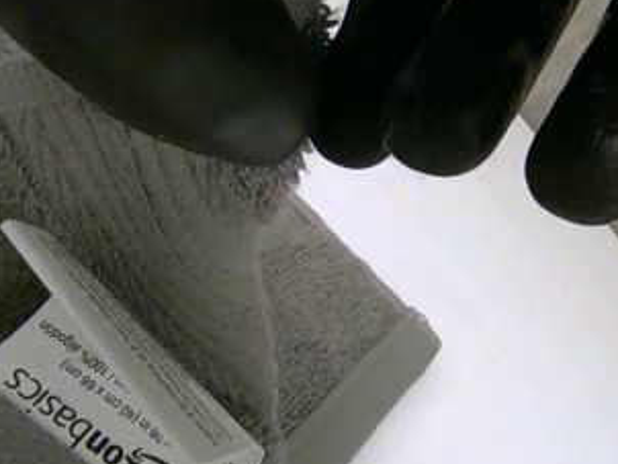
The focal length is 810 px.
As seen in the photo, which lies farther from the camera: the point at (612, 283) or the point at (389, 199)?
point at (612, 283)
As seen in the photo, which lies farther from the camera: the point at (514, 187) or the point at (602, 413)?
point at (514, 187)
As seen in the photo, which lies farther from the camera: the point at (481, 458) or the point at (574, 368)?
point at (574, 368)
